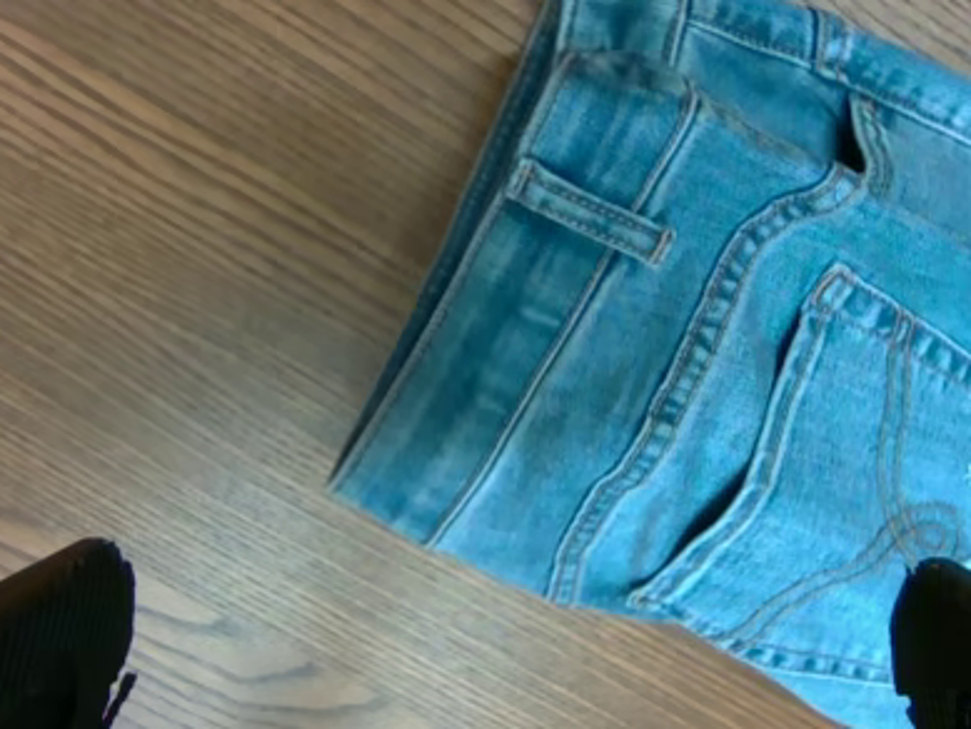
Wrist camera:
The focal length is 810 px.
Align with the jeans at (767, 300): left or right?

right

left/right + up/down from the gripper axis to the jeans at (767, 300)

right 0.088 m and down 0.054 m

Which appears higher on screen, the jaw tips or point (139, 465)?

point (139, 465)

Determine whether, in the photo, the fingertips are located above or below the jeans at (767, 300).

below

